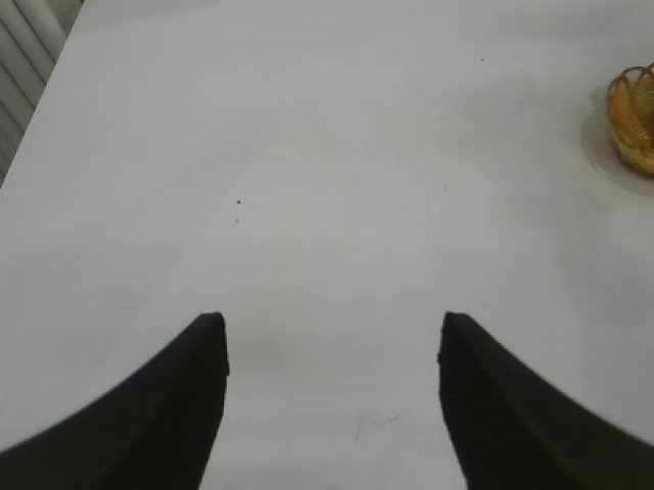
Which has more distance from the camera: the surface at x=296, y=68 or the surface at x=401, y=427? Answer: surface at x=296, y=68
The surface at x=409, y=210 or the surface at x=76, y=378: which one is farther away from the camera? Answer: surface at x=409, y=210
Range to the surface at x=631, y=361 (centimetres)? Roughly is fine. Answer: 35
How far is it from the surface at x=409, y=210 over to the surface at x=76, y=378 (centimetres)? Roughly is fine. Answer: 27
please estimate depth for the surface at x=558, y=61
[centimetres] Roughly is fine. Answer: 53
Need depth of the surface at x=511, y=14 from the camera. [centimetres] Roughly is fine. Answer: 58
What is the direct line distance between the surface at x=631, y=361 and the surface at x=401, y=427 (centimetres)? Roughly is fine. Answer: 16
